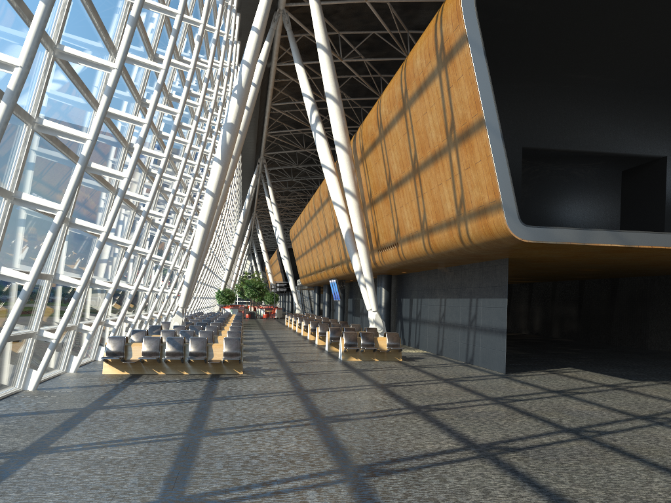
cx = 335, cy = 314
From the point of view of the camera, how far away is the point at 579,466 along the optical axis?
656 centimetres

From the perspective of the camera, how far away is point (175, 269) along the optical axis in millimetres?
27057

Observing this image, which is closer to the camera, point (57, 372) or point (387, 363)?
point (57, 372)

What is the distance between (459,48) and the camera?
11289 mm

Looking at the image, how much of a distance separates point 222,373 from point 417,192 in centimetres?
704

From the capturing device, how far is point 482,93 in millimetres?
11010

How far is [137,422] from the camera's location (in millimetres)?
8415

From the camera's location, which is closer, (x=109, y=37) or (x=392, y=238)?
(x=109, y=37)

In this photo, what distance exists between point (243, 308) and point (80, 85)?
45.8m

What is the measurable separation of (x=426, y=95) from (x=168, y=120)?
8490 millimetres

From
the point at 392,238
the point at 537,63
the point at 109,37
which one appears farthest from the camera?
the point at 392,238

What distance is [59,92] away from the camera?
360 inches

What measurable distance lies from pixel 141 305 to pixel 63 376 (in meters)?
6.34

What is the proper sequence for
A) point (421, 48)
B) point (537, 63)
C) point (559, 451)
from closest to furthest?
1. point (559, 451)
2. point (421, 48)
3. point (537, 63)

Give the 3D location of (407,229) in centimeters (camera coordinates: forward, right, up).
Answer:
(1721, 216, 252)

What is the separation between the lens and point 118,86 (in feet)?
39.4

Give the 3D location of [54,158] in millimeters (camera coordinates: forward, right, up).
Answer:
(9691, -4710, 2608)

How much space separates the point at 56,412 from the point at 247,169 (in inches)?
1894

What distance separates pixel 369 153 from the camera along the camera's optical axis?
1942 centimetres

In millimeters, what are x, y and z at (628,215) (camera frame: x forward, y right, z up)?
(19952, 10105, 3422)

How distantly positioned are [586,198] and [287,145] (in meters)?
41.5

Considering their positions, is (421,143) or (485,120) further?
(421,143)

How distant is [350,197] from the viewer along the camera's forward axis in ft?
69.6
